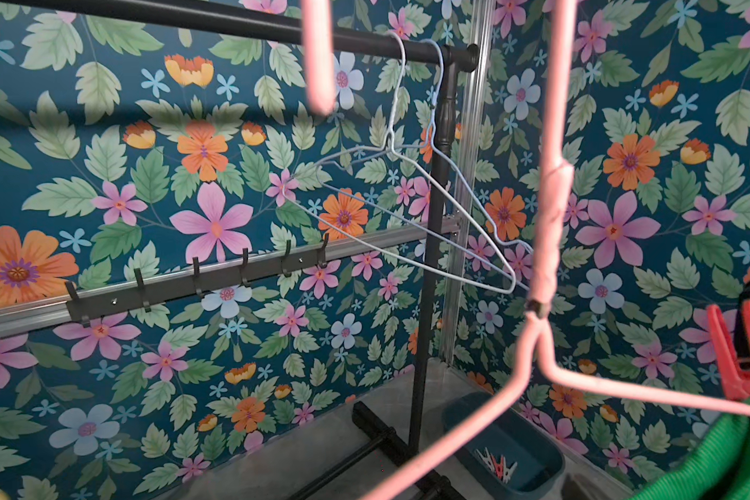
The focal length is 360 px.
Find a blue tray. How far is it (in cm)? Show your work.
Location: (511, 439)
Edge pixels: (484, 488), (544, 434)
Span in the image = √((544 − 484)² + (488 − 434)²) = 81 px
Physical span ≈ 17.7 cm
Distance = focal length × physical span ÷ span in the image = 360 × 17.7 ÷ 81 = 78.7 cm
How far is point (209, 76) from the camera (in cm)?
52.2
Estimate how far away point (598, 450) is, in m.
0.826
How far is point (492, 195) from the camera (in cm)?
87.9
